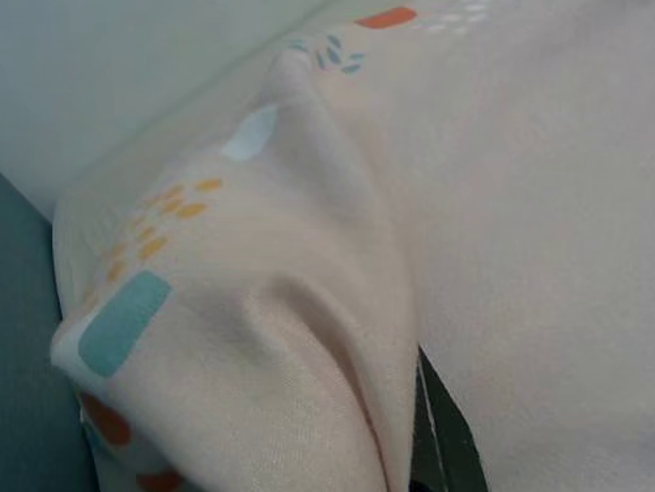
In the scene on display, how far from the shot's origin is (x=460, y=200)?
120mm

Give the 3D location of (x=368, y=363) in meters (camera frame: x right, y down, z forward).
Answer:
(0.006, 0.016, 0.075)

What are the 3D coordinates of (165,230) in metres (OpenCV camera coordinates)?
(-0.031, -0.003, 0.102)

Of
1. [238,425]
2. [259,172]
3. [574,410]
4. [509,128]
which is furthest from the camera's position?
[509,128]

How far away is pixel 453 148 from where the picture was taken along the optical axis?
13.2 cm

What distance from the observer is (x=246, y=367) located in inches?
2.82

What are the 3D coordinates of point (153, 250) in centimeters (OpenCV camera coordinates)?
(-3.1, 0.1, 9.6)

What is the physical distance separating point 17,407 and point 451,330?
438mm

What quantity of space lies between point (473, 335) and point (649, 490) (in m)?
0.04

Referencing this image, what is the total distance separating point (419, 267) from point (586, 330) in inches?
1.26

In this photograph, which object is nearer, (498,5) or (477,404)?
(477,404)

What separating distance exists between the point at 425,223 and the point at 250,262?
4.6 centimetres

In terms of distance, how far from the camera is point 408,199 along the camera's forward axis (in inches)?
4.57

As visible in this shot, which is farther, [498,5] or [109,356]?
[498,5]

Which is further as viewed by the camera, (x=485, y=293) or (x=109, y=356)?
(x=485, y=293)

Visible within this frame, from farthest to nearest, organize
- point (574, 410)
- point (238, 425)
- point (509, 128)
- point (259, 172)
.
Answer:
point (509, 128) > point (259, 172) > point (574, 410) > point (238, 425)

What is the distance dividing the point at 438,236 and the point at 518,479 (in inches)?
1.89

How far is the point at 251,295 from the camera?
77 mm

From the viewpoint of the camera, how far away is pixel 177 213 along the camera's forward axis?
108 millimetres

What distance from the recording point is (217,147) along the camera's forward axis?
5.09 inches

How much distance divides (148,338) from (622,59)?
143mm

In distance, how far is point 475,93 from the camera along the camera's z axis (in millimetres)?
143

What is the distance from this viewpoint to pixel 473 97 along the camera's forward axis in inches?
5.62
